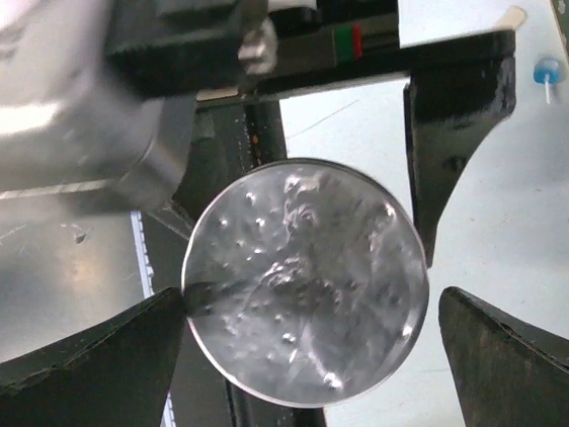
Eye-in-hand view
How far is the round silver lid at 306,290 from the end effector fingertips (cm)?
Approx. 0.6 centimetres

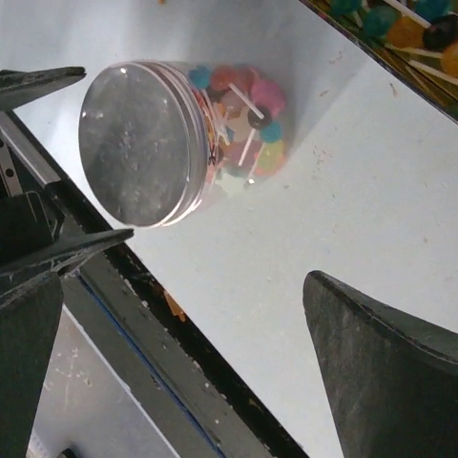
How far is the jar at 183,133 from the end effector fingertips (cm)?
Approx. 7.0 centimetres

